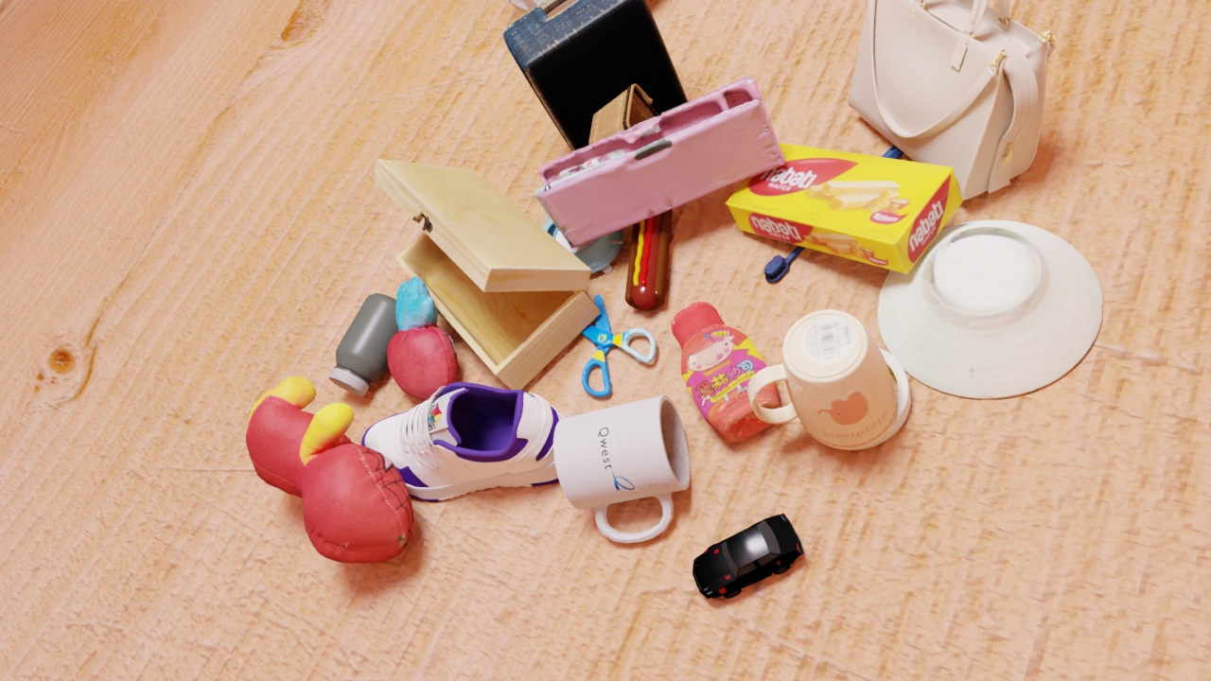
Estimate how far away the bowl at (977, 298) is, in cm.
72.0
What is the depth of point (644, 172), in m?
0.797
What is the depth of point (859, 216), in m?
0.781
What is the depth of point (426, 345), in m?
0.892
